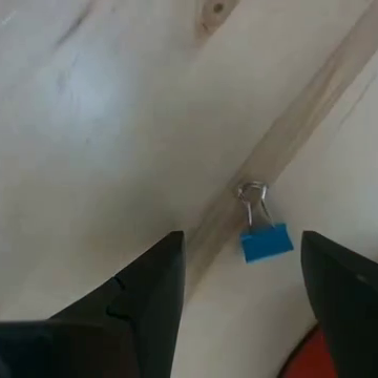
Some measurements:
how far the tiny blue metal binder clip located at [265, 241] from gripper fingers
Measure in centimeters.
0.6
